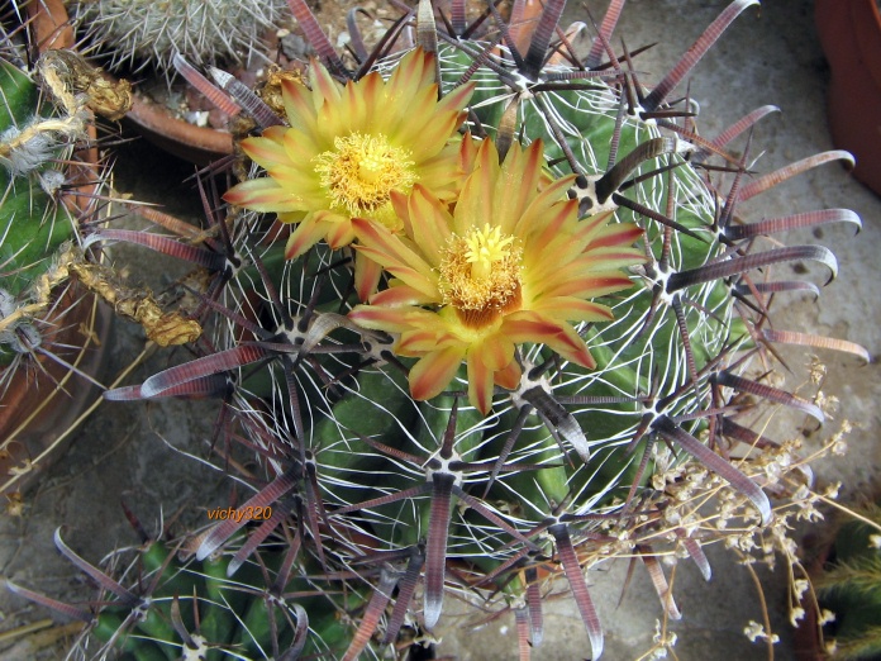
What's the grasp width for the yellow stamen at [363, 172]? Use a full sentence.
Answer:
For the yellow stamen at [363, 172], the width is 0.021 m.
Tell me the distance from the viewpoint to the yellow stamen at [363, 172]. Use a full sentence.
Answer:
The camera sees the yellow stamen at [363, 172] at a depth of 0.281 m.
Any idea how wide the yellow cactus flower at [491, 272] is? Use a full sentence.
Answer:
A grasp on the yellow cactus flower at [491, 272] requires a jaw opening of about 0.061 m.
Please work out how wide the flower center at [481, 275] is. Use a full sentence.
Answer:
Measured across, the flower center at [481, 275] comes to 0.017 m.
